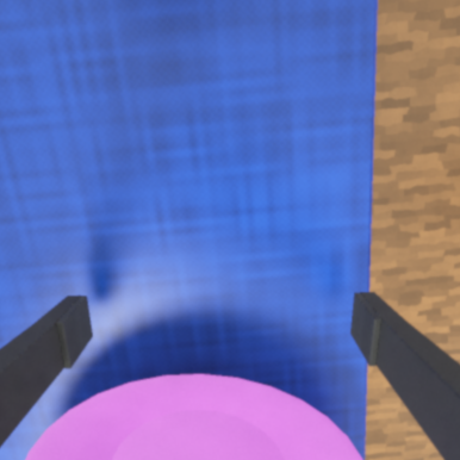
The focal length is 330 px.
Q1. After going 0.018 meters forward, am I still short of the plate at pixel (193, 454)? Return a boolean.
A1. false

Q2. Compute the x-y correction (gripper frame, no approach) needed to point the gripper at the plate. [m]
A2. left by 0.013 meters; down by 0.079 meters

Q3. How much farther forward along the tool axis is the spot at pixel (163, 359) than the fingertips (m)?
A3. 0.012 meters

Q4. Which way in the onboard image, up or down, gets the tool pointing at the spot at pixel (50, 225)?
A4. up

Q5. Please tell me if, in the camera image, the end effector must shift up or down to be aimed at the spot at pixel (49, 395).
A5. down

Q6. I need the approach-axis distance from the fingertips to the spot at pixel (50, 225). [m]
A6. 0.011 meters

